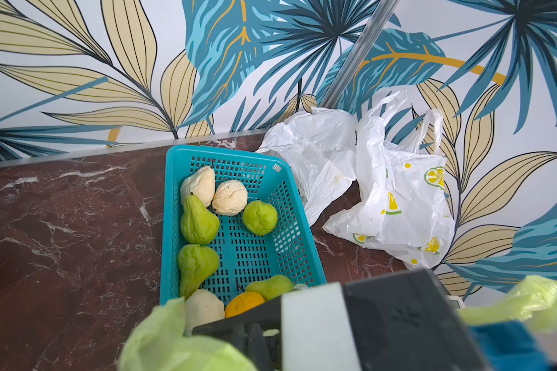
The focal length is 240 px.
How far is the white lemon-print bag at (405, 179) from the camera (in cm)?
60.7
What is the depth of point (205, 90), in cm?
59.4
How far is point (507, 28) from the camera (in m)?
0.497
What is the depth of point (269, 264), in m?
0.514
